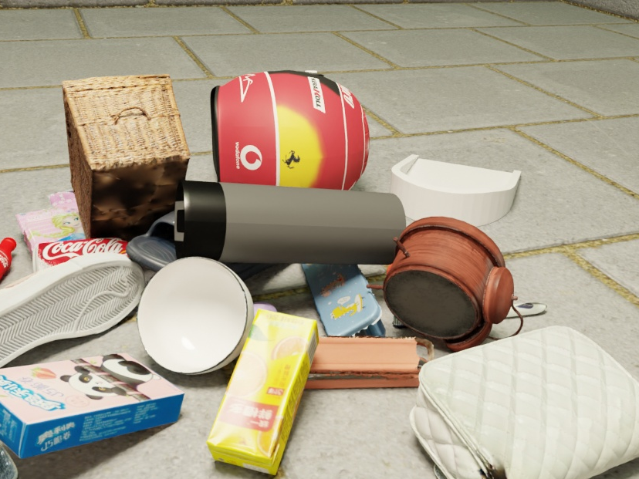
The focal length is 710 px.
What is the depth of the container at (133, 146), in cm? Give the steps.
Edge pixels: (125, 75), (125, 238)
Physical span across the line of sight: about 18.6 cm
Apparent span = 238 - 75 = 163 px
Depth = focal length * physical span / apparent span = 710 * 18.6 / 163 = 81.0 cm
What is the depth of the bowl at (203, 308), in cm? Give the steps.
Edge pixels: (193, 256), (193, 375)
Physical span across the line of sight: about 11.8 cm
Apparent span = 375 - 256 = 119 px
Depth = focal length * physical span / apparent span = 710 * 11.8 / 119 = 70.4 cm
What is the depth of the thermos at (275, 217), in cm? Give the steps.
Edge pixels: (176, 216), (404, 229)
Physical span across the line of sight: about 24.4 cm
Apparent span = sqrt((404 - 176)^2 + (229 - 216)^2) = 228 px
Depth = focal length * physical span / apparent span = 710 * 24.4 / 228 = 76.0 cm
